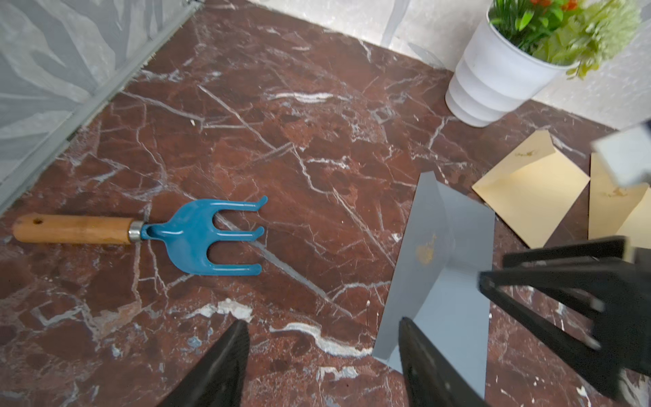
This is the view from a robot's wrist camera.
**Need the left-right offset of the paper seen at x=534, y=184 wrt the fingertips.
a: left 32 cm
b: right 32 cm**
b

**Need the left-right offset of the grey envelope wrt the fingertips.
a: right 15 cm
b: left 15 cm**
a

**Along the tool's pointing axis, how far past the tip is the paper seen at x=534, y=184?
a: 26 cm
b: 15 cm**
a

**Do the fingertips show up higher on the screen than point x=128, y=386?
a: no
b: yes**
b

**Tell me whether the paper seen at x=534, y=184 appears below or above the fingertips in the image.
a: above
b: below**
a

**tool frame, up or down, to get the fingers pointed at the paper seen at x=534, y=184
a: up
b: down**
b

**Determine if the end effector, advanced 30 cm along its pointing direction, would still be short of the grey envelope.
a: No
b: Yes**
a

